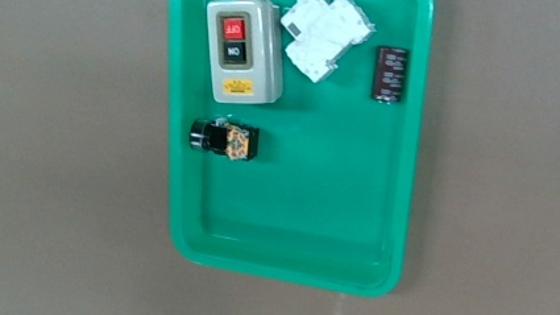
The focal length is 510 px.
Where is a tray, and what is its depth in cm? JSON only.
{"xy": [310, 214], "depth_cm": 56.2}
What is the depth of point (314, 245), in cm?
57.0
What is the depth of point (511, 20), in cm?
46.7
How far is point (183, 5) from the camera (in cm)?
50.9
